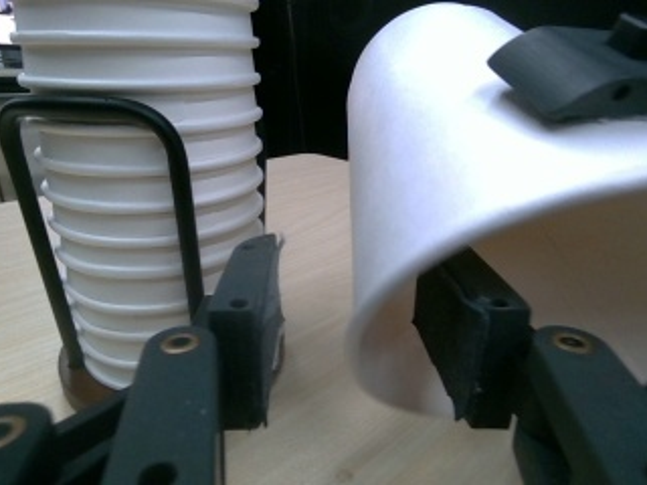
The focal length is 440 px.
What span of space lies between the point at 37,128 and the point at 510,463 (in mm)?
210

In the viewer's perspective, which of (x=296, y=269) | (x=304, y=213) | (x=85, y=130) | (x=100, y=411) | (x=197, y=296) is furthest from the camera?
(x=304, y=213)

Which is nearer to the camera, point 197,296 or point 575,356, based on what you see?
point 575,356

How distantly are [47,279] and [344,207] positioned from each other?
31.1 cm

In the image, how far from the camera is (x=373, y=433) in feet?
0.590

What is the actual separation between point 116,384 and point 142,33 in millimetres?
135

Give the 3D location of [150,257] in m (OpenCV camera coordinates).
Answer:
(-0.062, 0.005, 0.155)

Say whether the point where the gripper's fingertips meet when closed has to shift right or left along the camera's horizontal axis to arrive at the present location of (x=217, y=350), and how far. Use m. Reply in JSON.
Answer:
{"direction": "left", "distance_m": 0.022}

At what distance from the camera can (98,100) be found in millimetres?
130

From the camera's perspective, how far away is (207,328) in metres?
0.079

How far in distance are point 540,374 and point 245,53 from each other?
0.473 feet

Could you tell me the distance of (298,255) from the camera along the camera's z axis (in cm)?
33.5

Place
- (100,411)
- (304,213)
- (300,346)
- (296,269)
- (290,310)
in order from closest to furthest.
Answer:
(100,411), (300,346), (290,310), (296,269), (304,213)

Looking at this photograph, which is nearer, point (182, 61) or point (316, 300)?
point (182, 61)

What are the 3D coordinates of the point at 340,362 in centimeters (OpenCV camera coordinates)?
(0.8, 6.0, 22.1)

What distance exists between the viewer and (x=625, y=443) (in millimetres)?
52

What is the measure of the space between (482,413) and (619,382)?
24 millimetres

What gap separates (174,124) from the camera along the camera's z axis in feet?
0.461

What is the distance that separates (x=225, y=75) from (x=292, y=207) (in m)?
0.293

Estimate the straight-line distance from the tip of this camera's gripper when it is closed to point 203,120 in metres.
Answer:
0.075

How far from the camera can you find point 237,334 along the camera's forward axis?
0.245 ft

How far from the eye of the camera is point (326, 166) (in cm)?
60.7

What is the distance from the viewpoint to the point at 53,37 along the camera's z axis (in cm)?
12.6

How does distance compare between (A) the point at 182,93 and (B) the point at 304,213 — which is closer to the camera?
(A) the point at 182,93

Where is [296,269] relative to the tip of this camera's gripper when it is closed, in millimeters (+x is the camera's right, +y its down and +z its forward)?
(-25, 12, 199)

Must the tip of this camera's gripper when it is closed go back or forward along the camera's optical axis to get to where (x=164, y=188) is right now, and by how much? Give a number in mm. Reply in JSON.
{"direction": "forward", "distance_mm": 34}

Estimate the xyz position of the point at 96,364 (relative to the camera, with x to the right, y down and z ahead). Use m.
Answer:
(-0.097, 0.052, 0.183)
